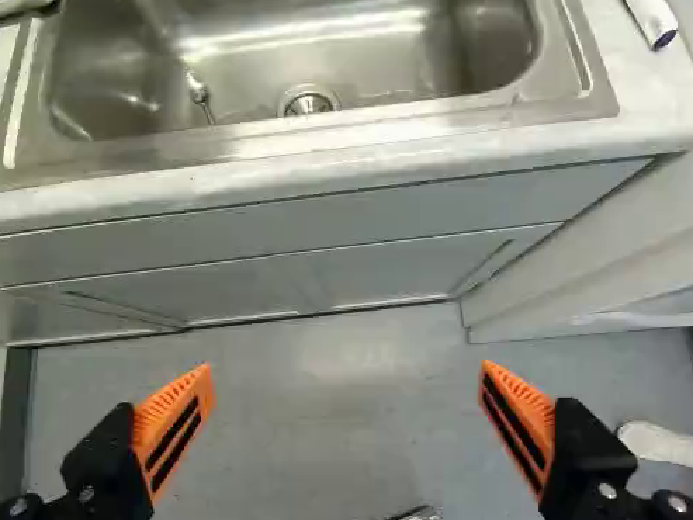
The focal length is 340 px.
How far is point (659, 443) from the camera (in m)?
1.032
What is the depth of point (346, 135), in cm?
32.6
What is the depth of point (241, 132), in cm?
33.3
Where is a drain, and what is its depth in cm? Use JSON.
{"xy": [307, 99], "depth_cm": 59.6}
